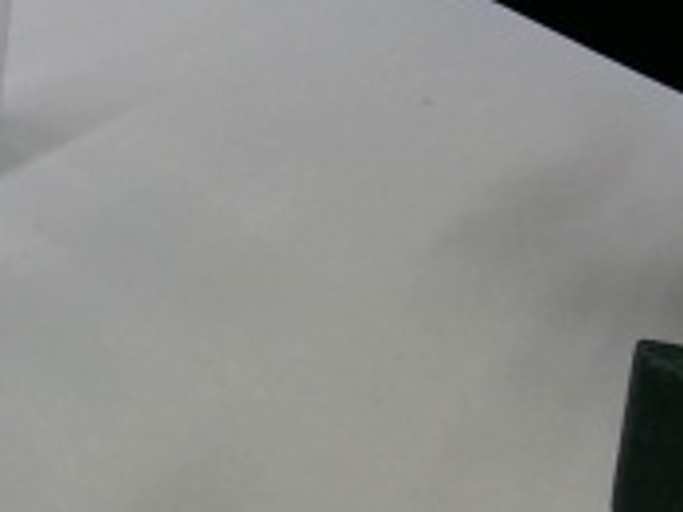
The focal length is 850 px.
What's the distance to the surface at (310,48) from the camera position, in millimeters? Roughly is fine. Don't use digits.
four hundred four millimetres
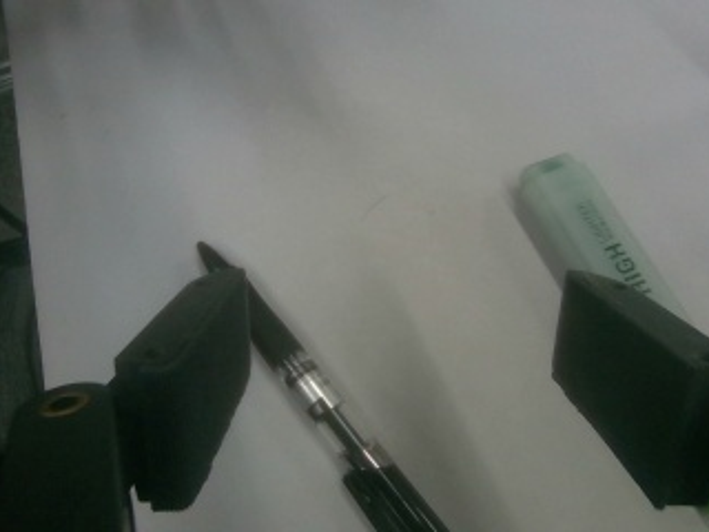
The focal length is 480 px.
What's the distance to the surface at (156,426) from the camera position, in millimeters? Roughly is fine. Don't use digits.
sixty-five millimetres
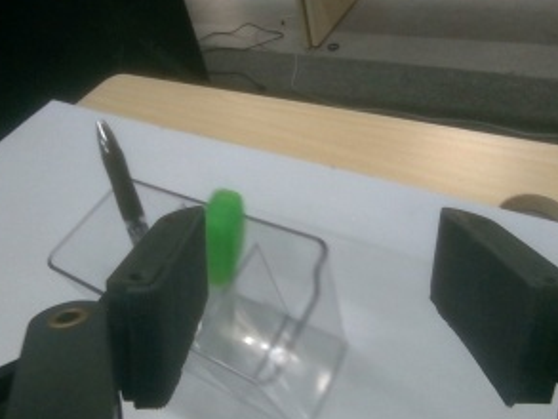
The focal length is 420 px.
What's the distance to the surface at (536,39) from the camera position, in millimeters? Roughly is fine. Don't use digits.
one thousand five hundred twenty millimetres
